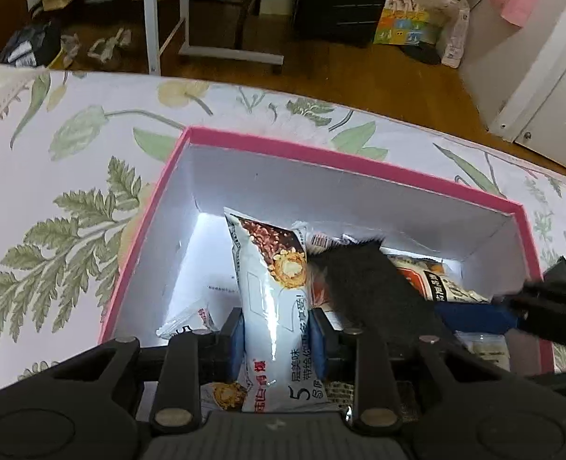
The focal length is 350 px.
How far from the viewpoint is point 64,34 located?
3.530 feet

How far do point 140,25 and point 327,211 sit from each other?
1318mm

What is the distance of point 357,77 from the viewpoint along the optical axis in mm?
1245

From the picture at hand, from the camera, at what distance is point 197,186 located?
0.29 meters

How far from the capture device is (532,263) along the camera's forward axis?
0.23m

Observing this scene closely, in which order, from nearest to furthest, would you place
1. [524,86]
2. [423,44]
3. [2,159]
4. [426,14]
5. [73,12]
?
[2,159] → [524,86] → [73,12] → [426,14] → [423,44]

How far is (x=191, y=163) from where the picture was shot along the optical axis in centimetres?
26.3

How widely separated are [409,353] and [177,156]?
19.3 cm

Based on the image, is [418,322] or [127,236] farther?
[127,236]

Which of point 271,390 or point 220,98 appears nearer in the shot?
point 271,390

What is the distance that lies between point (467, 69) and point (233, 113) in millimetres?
1500

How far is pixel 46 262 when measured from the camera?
0.27 metres

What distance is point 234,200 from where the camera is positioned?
0.30 metres

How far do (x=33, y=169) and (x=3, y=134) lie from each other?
11.0 centimetres

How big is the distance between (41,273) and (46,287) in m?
0.02

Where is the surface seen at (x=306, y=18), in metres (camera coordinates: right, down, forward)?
(0.102, -0.869, 1.256)

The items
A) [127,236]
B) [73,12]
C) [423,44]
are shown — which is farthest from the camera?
[423,44]

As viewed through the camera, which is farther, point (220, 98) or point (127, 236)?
point (220, 98)

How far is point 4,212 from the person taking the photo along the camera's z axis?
292mm

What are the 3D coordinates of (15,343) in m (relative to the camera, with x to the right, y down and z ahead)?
(-0.232, 0.098, 0.228)

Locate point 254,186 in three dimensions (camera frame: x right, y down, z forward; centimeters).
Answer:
(-2.3, -3.5, 28.3)

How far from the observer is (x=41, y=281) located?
26.2cm

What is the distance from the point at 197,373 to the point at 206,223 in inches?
9.77
